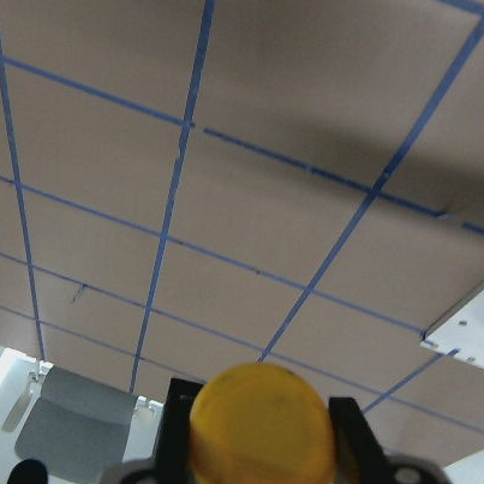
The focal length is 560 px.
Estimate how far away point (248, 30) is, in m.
0.55
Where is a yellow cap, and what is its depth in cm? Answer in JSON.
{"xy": [262, 459], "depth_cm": 12.7}
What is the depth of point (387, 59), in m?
0.53
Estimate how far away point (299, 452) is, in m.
0.13
